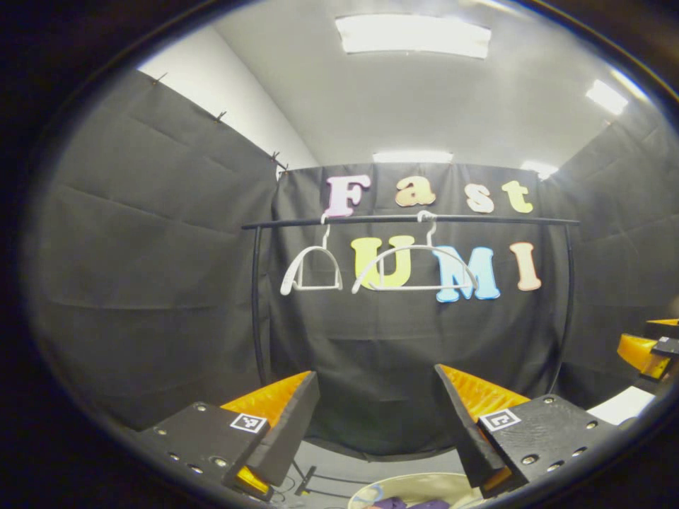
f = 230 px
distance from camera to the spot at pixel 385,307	100 cm
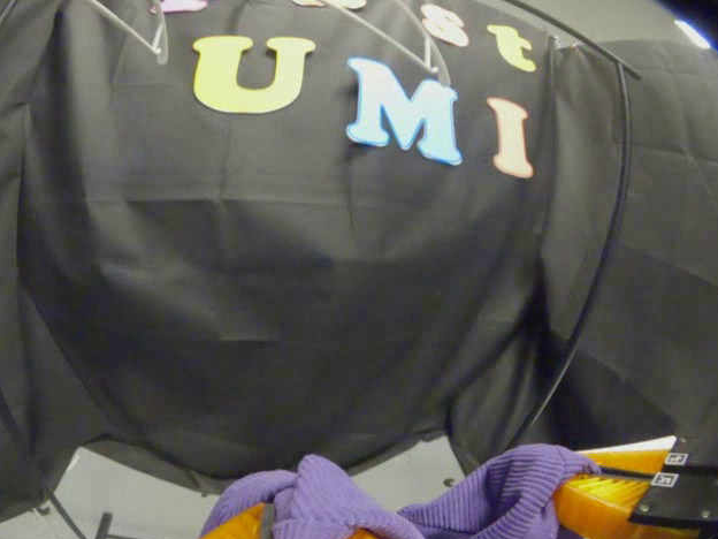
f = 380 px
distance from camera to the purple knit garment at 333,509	9 cm
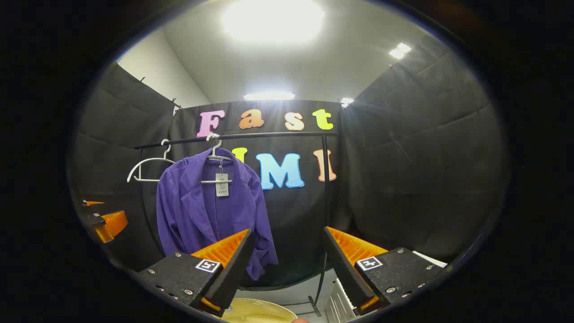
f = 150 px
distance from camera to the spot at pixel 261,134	50 cm
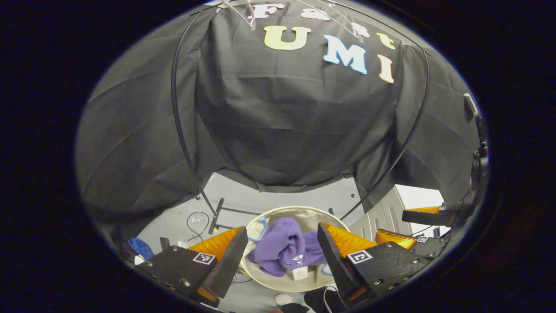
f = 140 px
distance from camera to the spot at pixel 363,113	71 cm
